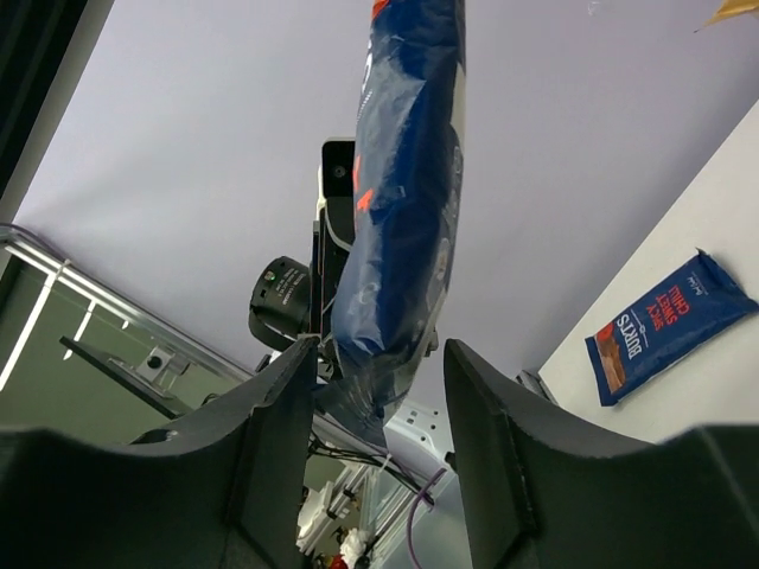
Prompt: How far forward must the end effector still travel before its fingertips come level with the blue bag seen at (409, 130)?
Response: 22 millimeters

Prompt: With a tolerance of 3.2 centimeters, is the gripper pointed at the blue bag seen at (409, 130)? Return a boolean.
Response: false

